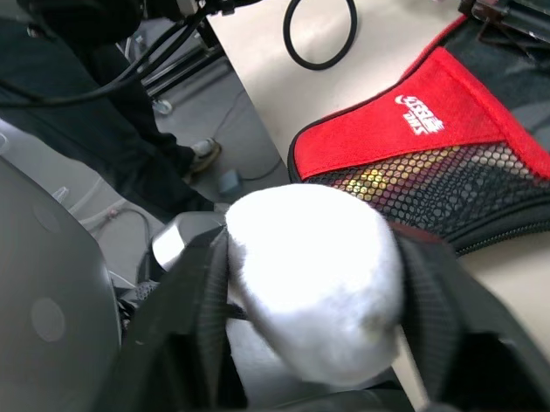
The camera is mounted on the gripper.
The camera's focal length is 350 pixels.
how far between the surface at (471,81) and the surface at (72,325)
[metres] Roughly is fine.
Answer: I get 0.24 meters.
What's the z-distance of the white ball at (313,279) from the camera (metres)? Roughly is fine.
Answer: Maybe 0.07 meters.
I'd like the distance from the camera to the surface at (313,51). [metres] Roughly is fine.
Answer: Estimated at 0.27 meters.
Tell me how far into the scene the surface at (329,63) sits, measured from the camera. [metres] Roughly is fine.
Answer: Its depth is about 0.26 meters.
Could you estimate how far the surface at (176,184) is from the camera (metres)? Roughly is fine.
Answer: The surface at (176,184) sits about 1.09 meters away.
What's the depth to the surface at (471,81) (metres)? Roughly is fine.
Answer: Somewhere near 0.17 meters.
